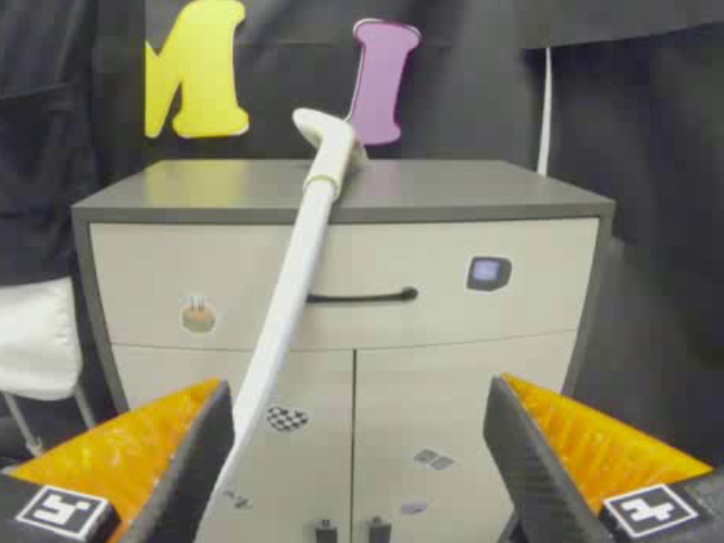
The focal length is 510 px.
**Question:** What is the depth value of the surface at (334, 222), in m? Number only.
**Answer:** 0.440

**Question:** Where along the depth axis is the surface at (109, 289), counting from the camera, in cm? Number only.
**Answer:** 43.1

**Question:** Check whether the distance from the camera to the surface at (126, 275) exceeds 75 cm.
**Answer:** No.

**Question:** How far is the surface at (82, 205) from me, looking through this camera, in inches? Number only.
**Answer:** 15.7

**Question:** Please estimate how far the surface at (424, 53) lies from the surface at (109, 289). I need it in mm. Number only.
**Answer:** 839

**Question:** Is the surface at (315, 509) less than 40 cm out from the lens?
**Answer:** No.

